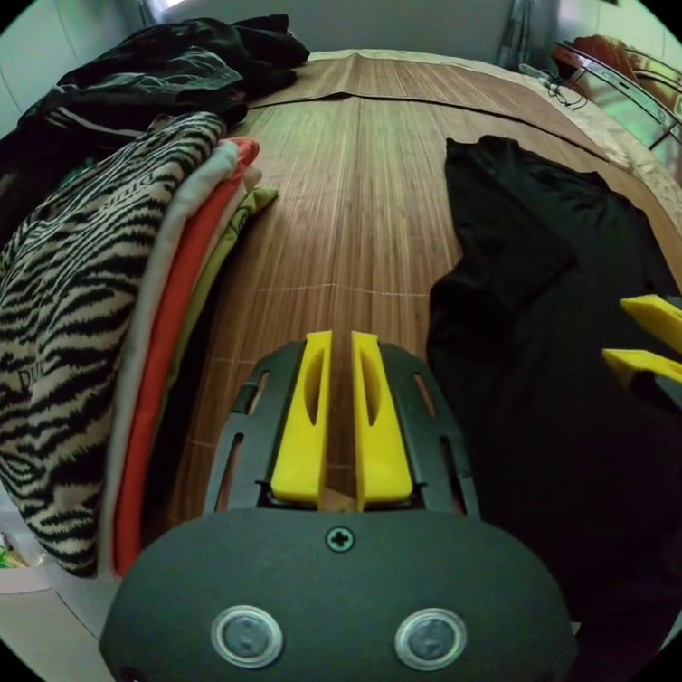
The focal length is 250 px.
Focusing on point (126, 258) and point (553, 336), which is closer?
point (126, 258)

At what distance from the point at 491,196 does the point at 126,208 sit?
0.38 m

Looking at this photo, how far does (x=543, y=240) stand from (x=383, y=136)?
0.936 ft

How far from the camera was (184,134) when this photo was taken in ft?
0.49

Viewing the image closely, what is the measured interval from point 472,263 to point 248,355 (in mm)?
222

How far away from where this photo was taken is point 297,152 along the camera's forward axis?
32.0cm

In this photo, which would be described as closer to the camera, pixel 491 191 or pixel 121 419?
pixel 121 419

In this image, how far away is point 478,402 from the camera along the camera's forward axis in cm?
17.3

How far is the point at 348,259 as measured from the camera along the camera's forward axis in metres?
0.23

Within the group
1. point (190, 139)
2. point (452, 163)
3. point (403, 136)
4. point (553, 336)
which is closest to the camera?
point (190, 139)

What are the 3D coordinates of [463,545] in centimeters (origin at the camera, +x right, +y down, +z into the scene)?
(2.8, 4.7, 4.3)

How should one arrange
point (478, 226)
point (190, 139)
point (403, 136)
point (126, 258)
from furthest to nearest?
point (403, 136)
point (478, 226)
point (190, 139)
point (126, 258)

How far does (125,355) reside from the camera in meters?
0.13

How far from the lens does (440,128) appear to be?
33.5cm

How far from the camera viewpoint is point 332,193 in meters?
0.27

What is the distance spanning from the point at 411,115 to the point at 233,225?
41.8 centimetres

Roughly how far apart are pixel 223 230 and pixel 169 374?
0.14 m

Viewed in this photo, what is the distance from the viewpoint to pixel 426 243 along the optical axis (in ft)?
0.79

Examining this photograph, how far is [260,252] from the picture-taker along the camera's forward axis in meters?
0.25

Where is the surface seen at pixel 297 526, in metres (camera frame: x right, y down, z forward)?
(-0.010, 0.042, 0.048)

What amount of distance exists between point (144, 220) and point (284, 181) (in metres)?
0.22

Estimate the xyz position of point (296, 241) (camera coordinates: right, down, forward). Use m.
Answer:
(-0.046, -0.101, 0.247)

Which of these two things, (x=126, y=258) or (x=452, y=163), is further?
(x=452, y=163)
